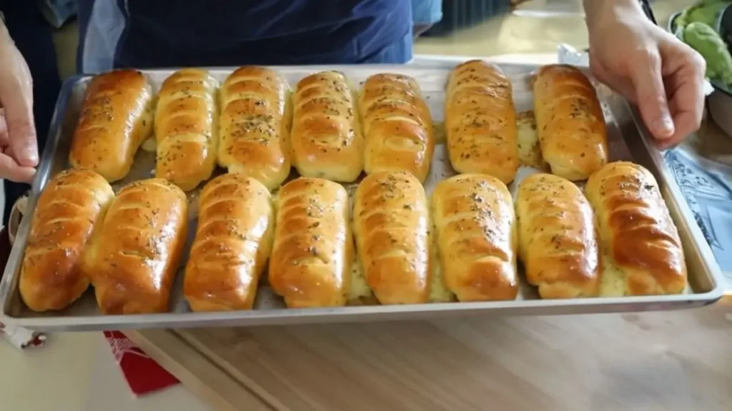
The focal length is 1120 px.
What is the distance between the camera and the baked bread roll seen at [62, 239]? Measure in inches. 34.1 in
